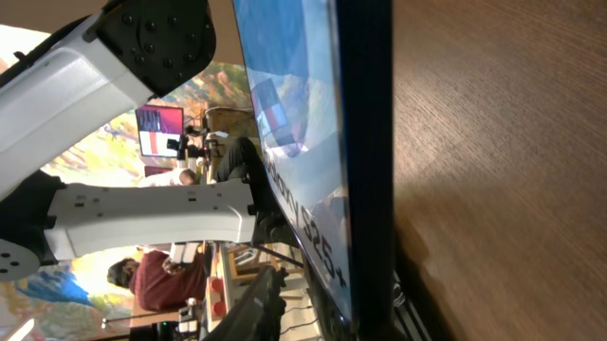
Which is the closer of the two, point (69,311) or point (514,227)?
Point (514,227).

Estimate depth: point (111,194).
31.4 centimetres.

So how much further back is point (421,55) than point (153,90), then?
11.8 centimetres.

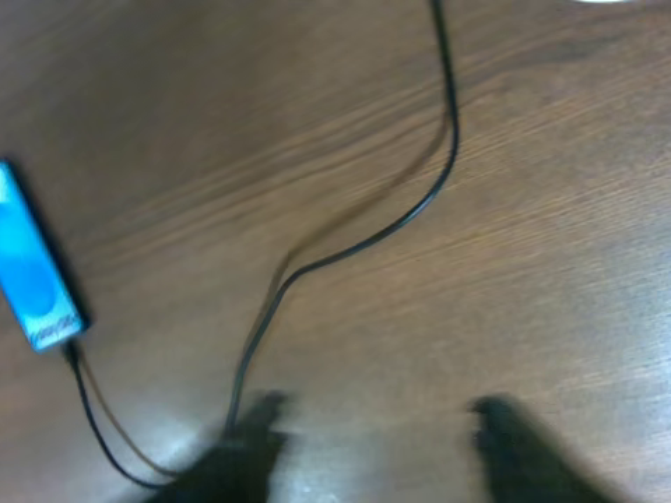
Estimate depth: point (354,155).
29.1 centimetres.

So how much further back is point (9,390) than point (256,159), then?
15.2 centimetres.

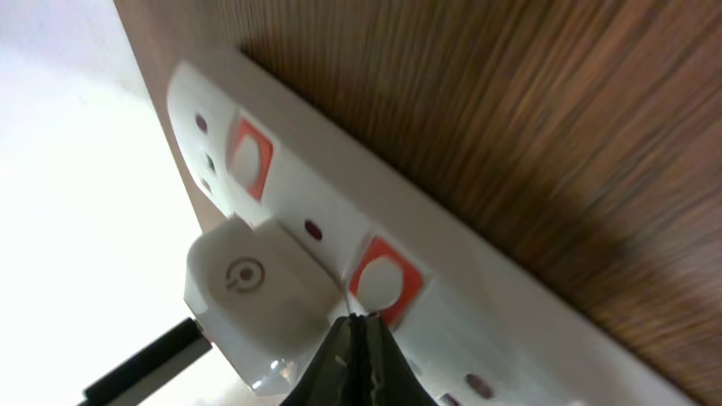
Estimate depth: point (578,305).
8.1 centimetres.

